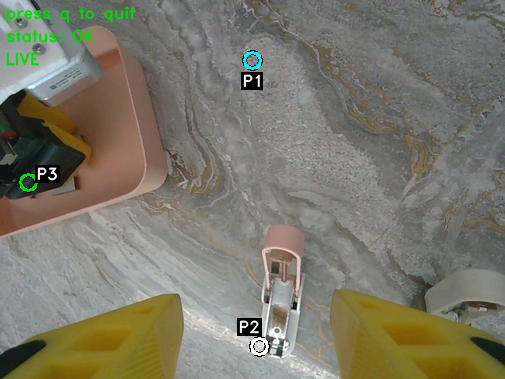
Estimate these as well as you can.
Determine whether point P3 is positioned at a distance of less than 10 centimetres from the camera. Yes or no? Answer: no
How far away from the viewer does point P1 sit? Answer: 24.4 centimetres
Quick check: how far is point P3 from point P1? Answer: 18.8 centimetres
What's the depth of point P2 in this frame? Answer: 23.4 centimetres
